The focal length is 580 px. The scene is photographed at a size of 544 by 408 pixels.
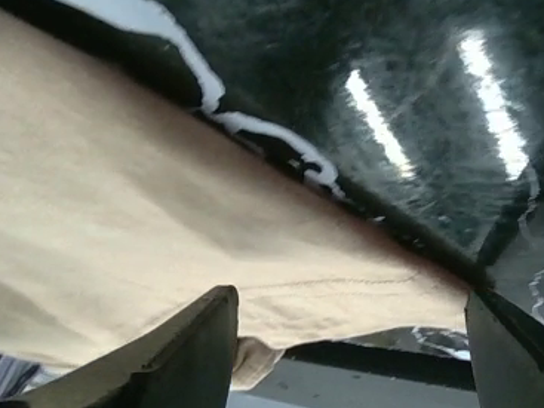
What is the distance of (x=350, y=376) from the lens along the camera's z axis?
289 millimetres

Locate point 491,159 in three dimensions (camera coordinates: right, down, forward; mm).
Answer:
(40, -8, 101)

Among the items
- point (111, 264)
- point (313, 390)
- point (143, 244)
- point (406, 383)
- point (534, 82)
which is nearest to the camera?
point (534, 82)

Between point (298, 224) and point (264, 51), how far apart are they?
0.163ft

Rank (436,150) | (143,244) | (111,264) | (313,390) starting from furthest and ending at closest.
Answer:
(313,390) → (111,264) → (143,244) → (436,150)

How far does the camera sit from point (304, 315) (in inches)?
7.85

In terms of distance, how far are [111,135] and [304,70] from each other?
0.047 meters

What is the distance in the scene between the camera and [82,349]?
0.310m

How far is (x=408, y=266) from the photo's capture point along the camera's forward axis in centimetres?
14.1

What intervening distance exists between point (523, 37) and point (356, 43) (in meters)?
0.025

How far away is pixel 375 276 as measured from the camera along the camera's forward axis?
0.149 m

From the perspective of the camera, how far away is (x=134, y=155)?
0.424 ft

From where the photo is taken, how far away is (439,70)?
0.088 m

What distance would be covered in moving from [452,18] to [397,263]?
7.5 cm

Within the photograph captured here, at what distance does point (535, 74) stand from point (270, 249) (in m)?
0.085

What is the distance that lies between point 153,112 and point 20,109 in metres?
0.027

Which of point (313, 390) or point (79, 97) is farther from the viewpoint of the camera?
point (313, 390)

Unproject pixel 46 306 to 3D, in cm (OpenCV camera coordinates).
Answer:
(-9.7, 4.5, 26.6)

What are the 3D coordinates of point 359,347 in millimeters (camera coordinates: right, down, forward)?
(42, 69, 275)

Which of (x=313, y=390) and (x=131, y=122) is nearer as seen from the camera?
(x=131, y=122)

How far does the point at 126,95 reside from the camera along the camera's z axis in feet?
0.391

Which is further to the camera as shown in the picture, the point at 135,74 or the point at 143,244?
the point at 143,244

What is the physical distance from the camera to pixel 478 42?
0.080 m
